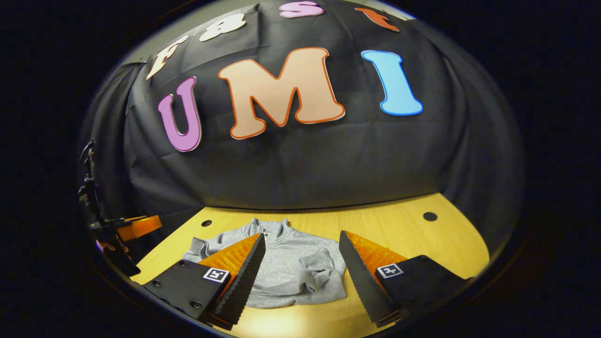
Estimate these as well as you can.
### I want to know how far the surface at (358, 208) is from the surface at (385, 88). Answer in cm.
That's roughly 47.5 centimeters.

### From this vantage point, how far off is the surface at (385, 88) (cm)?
Close to 35.7 centimeters.

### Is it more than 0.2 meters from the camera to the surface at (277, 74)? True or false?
true

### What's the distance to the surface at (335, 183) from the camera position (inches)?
18.5 inches from the camera.

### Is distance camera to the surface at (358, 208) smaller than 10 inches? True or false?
false

